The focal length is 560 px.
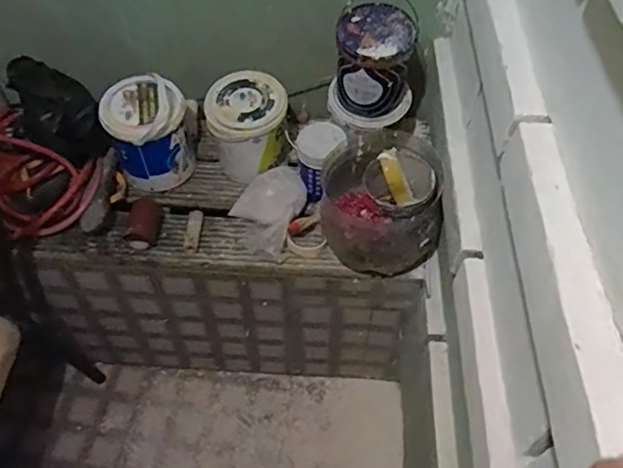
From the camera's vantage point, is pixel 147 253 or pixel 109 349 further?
pixel 109 349

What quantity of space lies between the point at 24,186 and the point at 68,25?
36.5 cm

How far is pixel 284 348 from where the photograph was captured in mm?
1399

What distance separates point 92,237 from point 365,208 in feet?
1.86

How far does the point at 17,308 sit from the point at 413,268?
0.90m

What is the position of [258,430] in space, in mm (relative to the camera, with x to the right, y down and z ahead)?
(-138, 508, 1451)

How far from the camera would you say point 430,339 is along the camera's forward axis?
1.11 m

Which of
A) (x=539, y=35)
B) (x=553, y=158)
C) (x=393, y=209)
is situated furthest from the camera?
(x=393, y=209)

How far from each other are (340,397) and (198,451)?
38.8 cm

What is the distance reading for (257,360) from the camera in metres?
1.47

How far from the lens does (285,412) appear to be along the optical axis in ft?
4.84

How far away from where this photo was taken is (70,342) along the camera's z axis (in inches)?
56.27

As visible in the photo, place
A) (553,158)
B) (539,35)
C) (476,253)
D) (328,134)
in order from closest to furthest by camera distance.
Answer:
(553,158)
(539,35)
(476,253)
(328,134)

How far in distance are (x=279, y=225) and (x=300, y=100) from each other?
37.1 centimetres

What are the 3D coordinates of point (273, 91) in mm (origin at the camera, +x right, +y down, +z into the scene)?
(-78, -292, 1154)

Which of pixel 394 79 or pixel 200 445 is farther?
pixel 200 445

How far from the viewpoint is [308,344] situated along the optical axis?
4.550 ft

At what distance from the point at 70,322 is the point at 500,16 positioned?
3.895ft

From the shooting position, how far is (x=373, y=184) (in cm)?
118.0

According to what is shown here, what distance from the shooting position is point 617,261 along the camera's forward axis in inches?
20.41

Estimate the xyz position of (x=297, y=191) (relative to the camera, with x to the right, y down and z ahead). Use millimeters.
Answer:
(-29, -91, 1190)

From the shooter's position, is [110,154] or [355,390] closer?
[110,154]

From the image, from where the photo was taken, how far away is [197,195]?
129.6 centimetres
